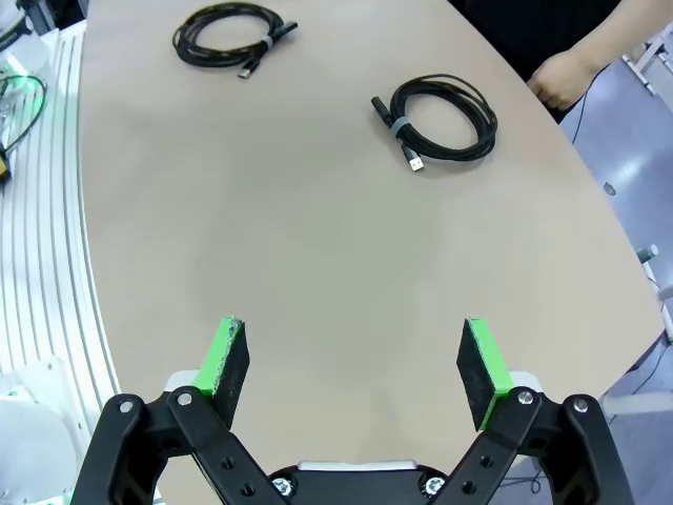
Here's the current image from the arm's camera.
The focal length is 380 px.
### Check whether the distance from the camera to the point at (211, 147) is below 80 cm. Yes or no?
yes

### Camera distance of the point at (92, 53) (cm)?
about 42.8 cm

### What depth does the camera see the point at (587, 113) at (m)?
about 1.763 m

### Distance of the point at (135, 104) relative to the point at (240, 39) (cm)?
about 16.9 cm

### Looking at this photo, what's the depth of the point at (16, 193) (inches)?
about 19.5 in

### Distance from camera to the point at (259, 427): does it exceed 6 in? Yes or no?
yes

